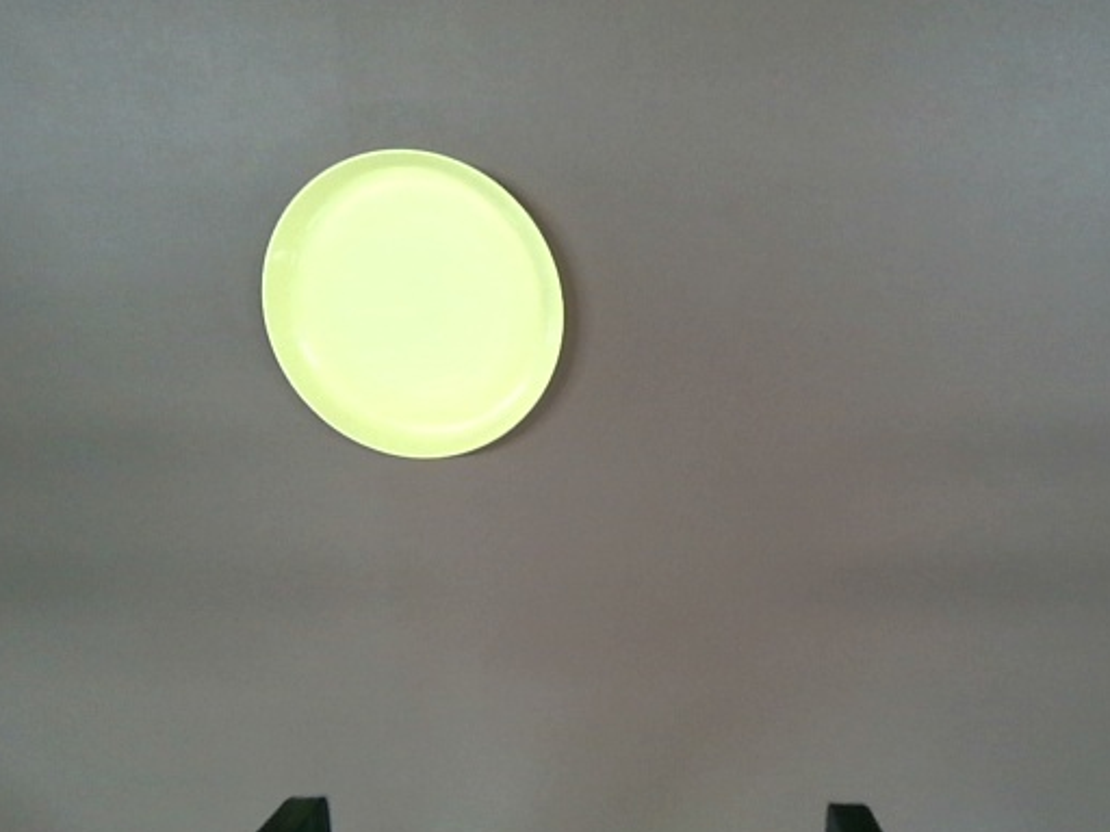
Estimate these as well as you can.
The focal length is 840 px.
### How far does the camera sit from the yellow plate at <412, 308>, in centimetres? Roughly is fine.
53

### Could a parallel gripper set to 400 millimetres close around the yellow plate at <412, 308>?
Yes.

